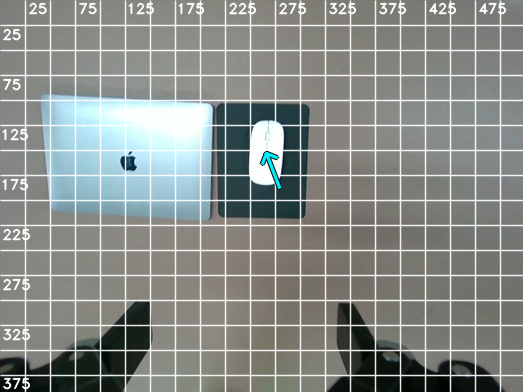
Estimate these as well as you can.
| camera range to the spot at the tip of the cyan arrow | 22in |
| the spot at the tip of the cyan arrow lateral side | right |
